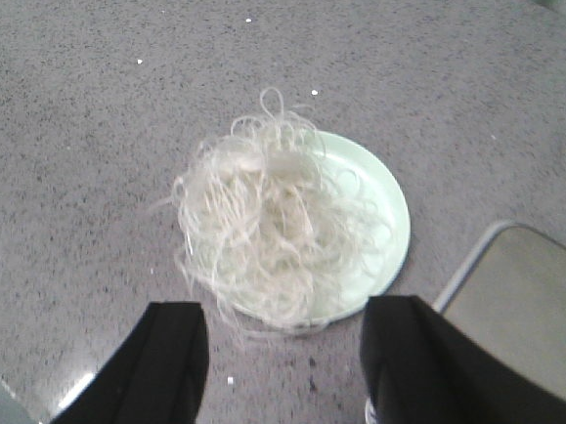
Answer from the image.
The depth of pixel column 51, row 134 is 469 mm.
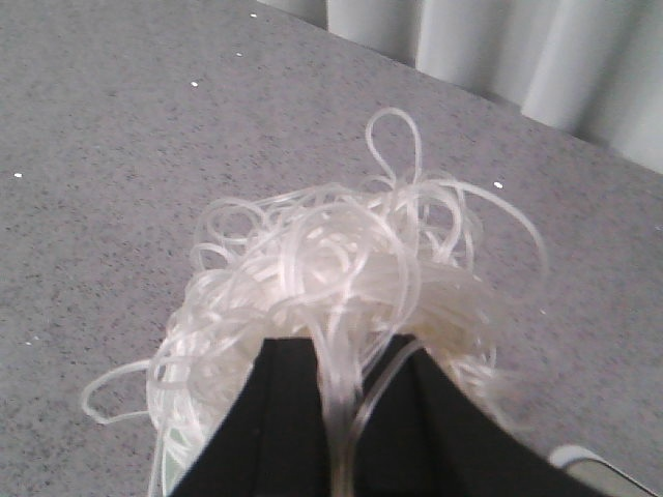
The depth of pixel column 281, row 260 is 143 mm.
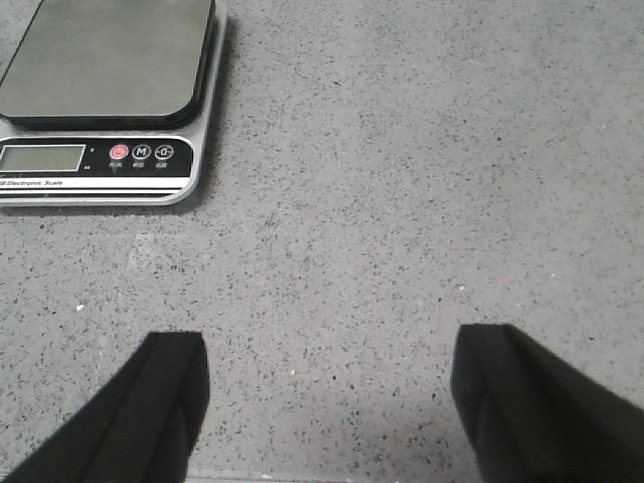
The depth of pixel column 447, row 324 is 277 mm.
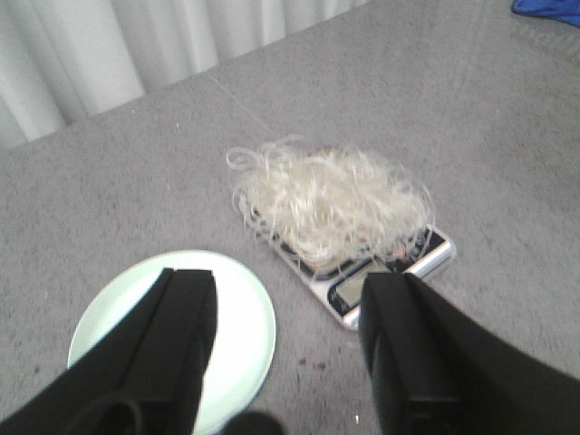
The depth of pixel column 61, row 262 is 483 mm.
